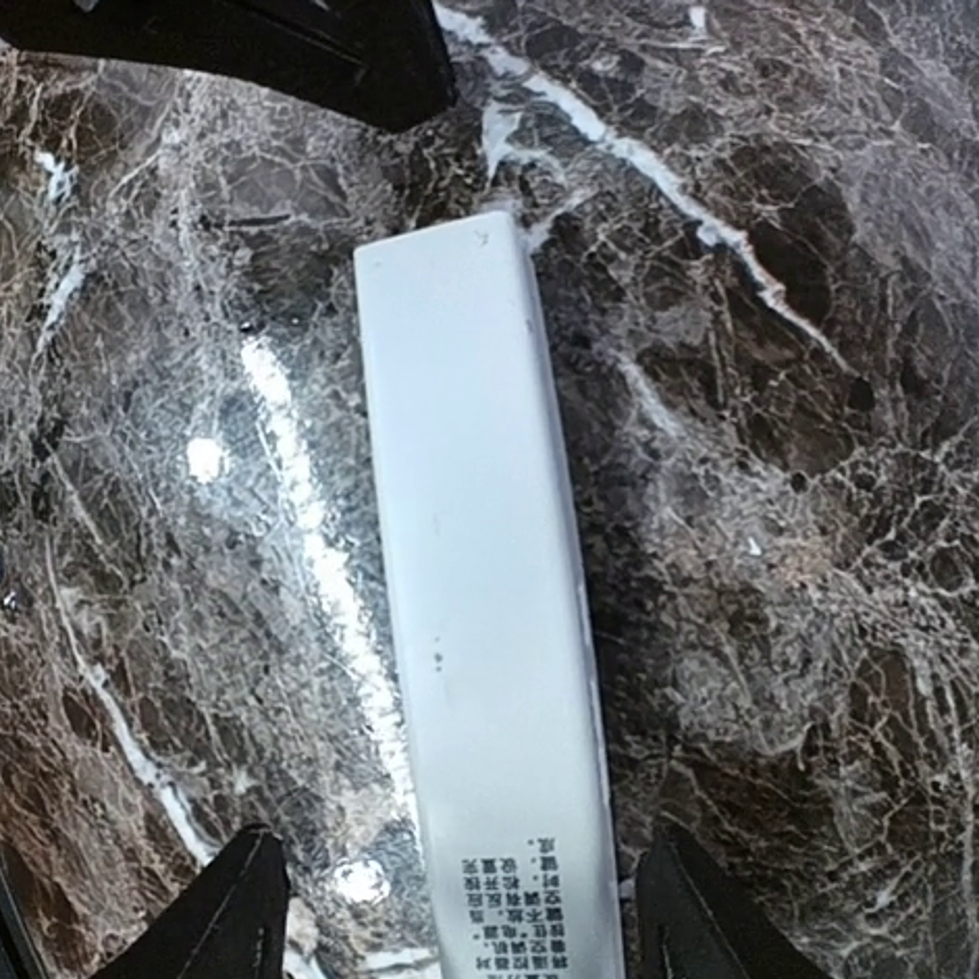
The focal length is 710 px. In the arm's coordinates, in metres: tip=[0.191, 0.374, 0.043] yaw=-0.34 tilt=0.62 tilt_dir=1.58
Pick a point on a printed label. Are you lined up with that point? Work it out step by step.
Printed label: at (514, 905)
Spot straight below the gripper: (476, 846)
Offset right in the image ≈ 0.006 m
Offset up in the image ≈ -0.010 m
Image right, in the arm's axes = (cos(yaw), sin(yaw)) = (cos(-0.34), sin(-0.34)) = (0.943, -0.333)
Image up, in the arm's axes = (-sin(yaw), cos(yaw)) = (0.333, 0.943)
Move = offset right × image right + offset up × image up = 0.006 × (0.943, -0.333) + (-0.010) × (0.333, 0.943) = (0.002, -0.011) m
New position = tip + move = (0.191, 0.374) + (0.002, -0.011) = (0.193, 0.363) m
Length of the move = √(0.002² + (-0.011)²) = 0.011 m
Lined up (within 0.02 m)? 0.011 < 0.02, so yes
